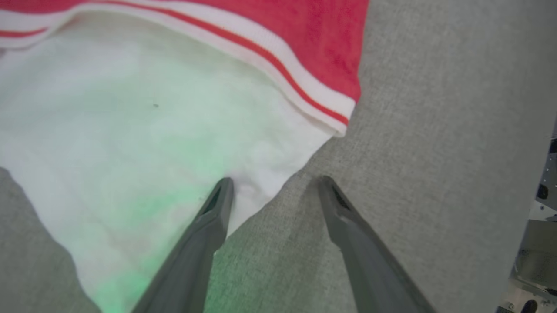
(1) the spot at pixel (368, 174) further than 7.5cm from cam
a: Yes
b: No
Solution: a
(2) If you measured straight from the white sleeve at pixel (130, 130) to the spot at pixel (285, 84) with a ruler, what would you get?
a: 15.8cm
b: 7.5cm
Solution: b
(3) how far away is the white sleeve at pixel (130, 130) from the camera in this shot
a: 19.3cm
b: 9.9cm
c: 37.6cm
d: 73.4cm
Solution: b
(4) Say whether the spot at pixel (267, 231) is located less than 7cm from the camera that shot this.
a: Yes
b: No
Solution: b
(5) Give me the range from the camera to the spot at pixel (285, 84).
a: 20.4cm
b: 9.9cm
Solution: b
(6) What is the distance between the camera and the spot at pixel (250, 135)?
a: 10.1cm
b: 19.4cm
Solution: a
